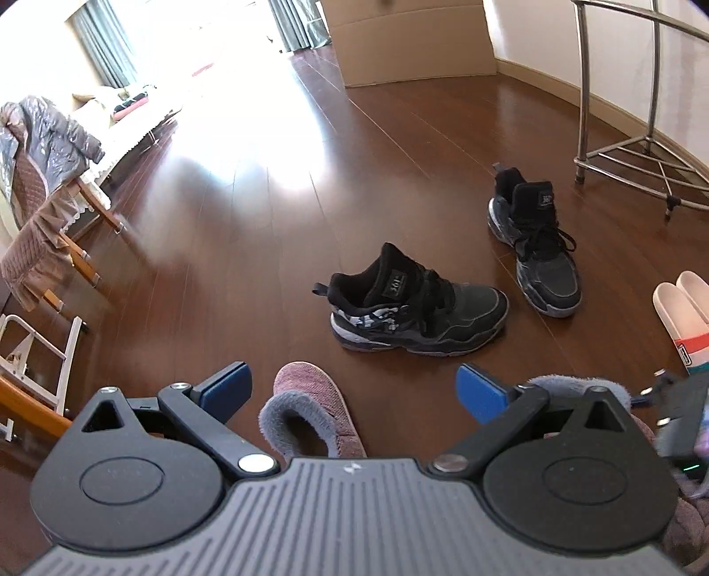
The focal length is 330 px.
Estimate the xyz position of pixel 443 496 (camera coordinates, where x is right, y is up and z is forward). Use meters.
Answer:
(0.016, -0.038, 0.051)

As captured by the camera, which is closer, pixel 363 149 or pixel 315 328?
pixel 315 328

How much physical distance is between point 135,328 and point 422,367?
76.9 centimetres

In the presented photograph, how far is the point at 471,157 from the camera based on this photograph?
2.550ft

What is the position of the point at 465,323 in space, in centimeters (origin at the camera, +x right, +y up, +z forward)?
(15.0, -4.6, 44.7)

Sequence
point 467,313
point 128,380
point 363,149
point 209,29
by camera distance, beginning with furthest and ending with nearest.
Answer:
1. point 209,29
2. point 363,149
3. point 128,380
4. point 467,313

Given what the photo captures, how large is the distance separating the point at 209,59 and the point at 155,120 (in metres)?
1.25

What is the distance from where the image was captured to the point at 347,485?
5.5cm

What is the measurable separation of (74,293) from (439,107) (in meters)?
1.72

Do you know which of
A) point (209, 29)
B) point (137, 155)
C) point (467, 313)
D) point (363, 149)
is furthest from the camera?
point (209, 29)

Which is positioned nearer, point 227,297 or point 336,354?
point 336,354

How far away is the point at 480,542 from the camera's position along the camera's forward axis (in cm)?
3.9

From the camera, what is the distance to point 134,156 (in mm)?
2191

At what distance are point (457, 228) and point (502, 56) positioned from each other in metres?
1.06

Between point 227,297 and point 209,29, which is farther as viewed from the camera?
point 209,29

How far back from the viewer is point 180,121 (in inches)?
97.62

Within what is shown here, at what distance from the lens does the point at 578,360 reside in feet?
1.33

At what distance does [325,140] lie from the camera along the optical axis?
3.496ft

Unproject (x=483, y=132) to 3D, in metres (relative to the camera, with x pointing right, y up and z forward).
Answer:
(0.366, 0.463, 0.843)

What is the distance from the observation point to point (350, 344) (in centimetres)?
51.8

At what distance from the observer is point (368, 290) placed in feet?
1.53

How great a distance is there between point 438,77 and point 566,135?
30.51 inches

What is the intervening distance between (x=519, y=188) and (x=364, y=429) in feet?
1.37
